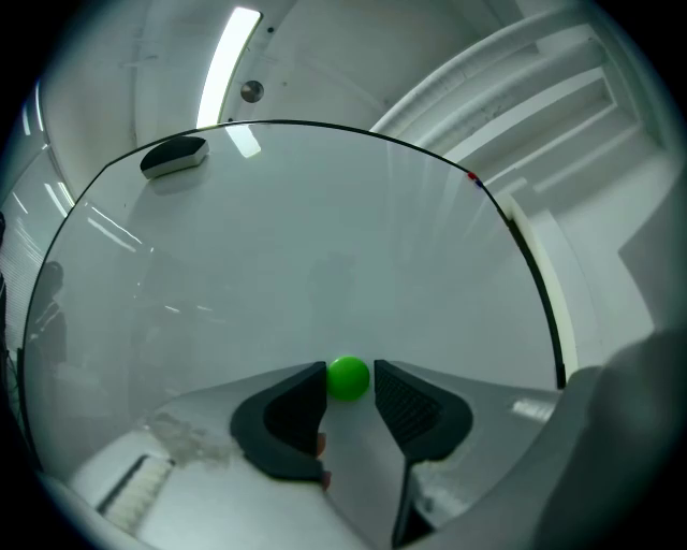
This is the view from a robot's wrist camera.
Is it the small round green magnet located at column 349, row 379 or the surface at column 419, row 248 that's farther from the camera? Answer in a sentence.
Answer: The surface at column 419, row 248 is more distant.
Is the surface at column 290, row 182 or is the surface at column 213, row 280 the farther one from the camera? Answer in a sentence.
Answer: The surface at column 290, row 182 lies farther out.
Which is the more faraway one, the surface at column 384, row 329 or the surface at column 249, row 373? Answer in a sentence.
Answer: The more distant is the surface at column 384, row 329.
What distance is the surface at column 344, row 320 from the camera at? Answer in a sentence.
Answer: It's 12 centimetres away.
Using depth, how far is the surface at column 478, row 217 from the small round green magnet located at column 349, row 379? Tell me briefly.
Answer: roughly 34 centimetres
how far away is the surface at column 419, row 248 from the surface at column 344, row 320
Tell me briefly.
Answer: Around 11 centimetres, point to point.
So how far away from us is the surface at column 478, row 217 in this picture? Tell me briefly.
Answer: Estimated at 25 centimetres.
